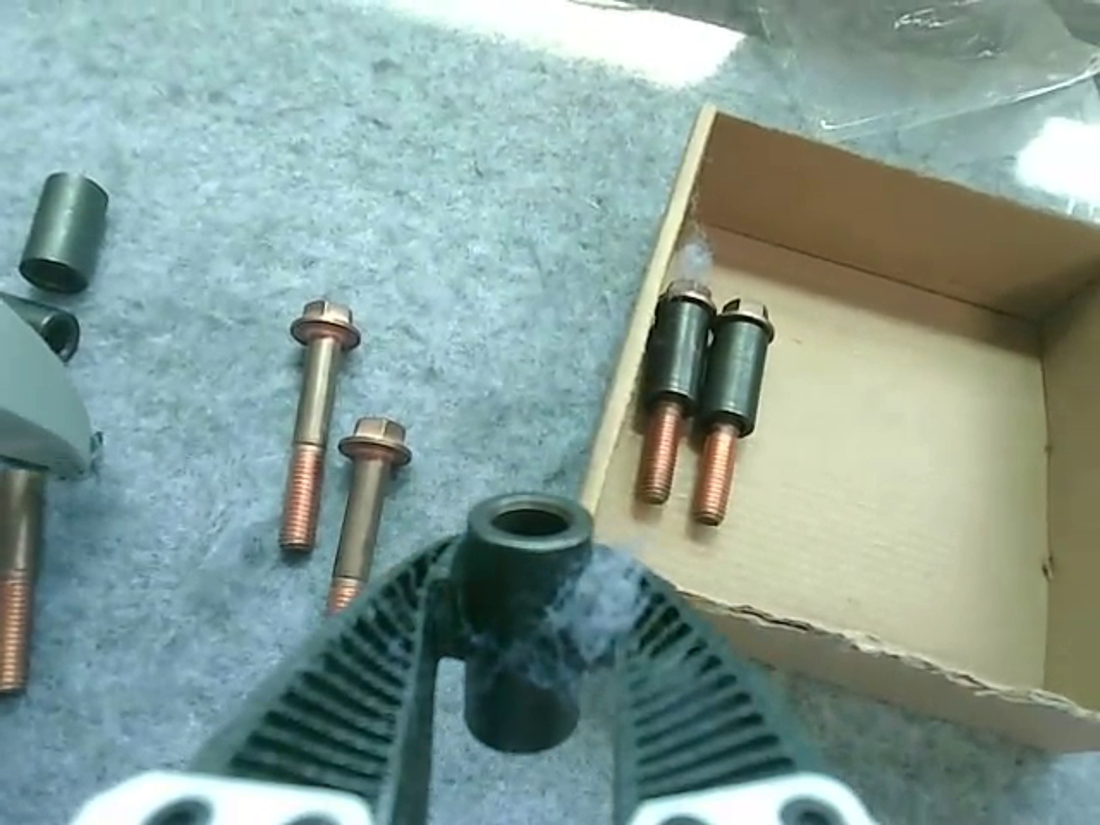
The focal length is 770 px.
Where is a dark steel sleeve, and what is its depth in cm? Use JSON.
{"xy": [71, 215], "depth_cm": 23.7}
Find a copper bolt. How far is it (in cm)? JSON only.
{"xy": [21, 485], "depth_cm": 20.4}
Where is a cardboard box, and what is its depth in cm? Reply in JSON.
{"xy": [903, 554], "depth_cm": 23.7}
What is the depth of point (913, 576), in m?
0.234
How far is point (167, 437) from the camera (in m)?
0.225
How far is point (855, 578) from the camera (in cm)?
23.2
